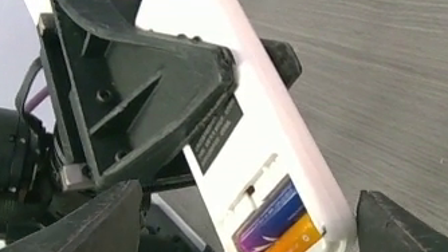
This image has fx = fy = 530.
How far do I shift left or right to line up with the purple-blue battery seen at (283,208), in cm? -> right 1.1
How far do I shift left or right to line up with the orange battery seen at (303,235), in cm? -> right 1.7
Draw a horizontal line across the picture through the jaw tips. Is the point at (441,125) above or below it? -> above
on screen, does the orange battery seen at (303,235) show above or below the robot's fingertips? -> below
